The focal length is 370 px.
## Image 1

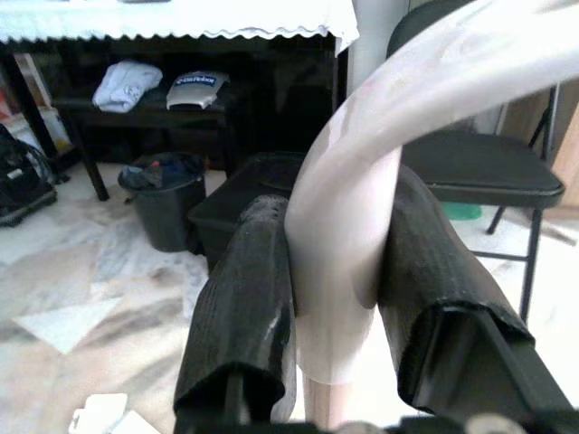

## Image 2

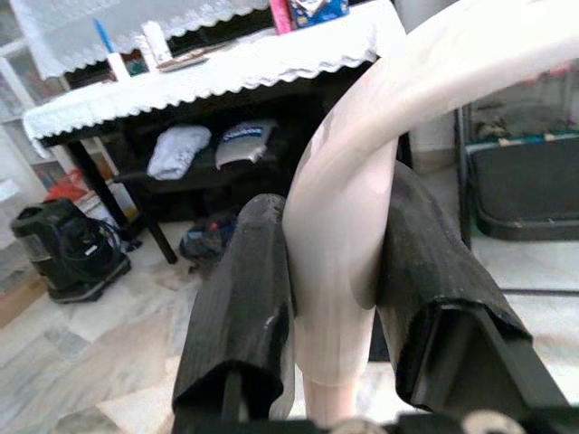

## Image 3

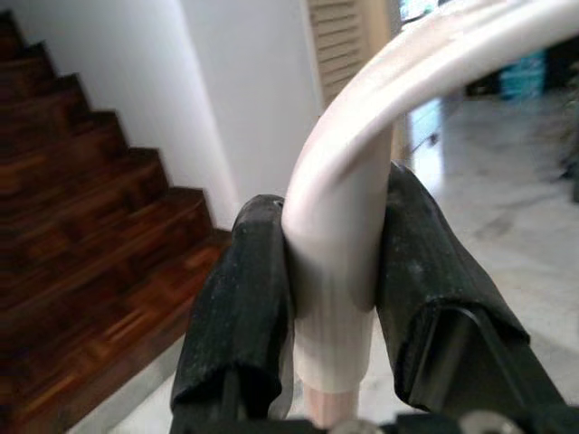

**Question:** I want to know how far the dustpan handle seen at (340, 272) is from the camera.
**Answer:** The depth of the dustpan handle seen at (340, 272) is 72 mm.

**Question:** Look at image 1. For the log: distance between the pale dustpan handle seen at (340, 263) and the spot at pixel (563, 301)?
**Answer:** The spot at pixel (563, 301) lies at a distance from the pale dustpan handle seen at (340, 263) of about 1219 mm.

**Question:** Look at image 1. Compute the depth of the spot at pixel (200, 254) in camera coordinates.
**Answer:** The spot at pixel (200, 254) has a depth from the camera of 1231 mm.

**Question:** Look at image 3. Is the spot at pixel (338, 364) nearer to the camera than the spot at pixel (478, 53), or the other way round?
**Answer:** Out of the spot at pixel (478, 53) and the spot at pixel (338, 364), closest to the camera is the spot at pixel (478, 53).

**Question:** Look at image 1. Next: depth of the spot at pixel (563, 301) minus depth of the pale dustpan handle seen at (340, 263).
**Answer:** The extra depth of the spot at pixel (563, 301) over the pale dustpan handle seen at (340, 263) is 934 mm.

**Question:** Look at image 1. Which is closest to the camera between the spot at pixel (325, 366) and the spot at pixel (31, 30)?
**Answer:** Of the spot at pixel (325, 366) and the spot at pixel (31, 30), the camera is closer to the spot at pixel (325, 366).

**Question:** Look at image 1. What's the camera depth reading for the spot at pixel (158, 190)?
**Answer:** The spot at pixel (158, 190) appears at a camera distance of 1088 mm.

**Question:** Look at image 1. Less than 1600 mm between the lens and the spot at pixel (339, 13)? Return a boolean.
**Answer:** true

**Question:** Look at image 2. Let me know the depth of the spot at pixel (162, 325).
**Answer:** Along the camera's viewing axis, the spot at pixel (162, 325) is 1231 mm out.

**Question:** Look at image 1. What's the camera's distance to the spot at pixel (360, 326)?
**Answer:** By my estimate, the spot at pixel (360, 326) is 88 mm from the camera.

